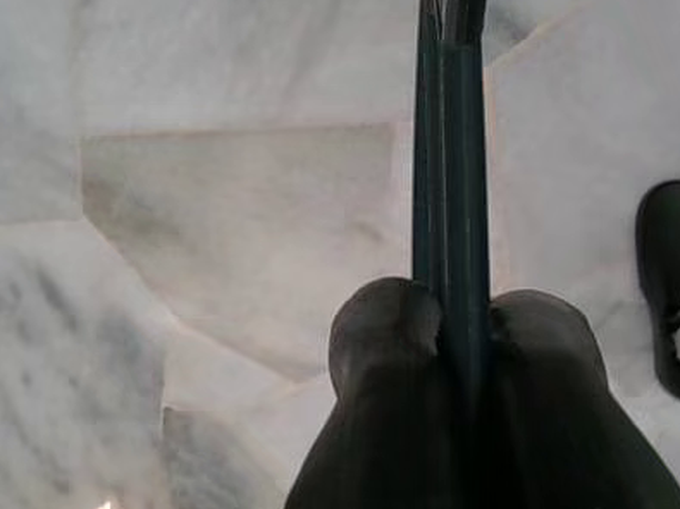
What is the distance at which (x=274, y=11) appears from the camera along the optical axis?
2.232 ft

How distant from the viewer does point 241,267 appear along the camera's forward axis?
2.291 feet

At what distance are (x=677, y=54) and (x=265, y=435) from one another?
0.521 meters

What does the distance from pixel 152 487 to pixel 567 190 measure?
51.4cm

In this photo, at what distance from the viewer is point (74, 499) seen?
2.494 ft

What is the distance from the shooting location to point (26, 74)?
2.547 ft

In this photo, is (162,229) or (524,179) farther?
(162,229)

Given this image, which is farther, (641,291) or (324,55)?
(324,55)

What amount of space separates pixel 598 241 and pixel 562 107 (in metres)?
0.123

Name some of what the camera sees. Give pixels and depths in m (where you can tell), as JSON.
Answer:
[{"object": "pale marble floor", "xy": [193, 45], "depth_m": 0.708}, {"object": "hanger", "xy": [450, 81]}]

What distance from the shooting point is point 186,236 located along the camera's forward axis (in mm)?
712

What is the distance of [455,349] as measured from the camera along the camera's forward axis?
0.262 feet

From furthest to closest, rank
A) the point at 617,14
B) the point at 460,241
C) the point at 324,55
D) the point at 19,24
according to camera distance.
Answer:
the point at 19,24
the point at 324,55
the point at 617,14
the point at 460,241

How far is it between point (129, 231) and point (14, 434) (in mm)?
260

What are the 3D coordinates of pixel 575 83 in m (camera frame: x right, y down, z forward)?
(0.207, -0.150, 0.600)

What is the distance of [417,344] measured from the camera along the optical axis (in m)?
0.079

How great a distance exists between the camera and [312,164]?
672mm

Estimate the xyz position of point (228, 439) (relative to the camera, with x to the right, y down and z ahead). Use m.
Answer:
(-0.112, 0.188, 0.712)
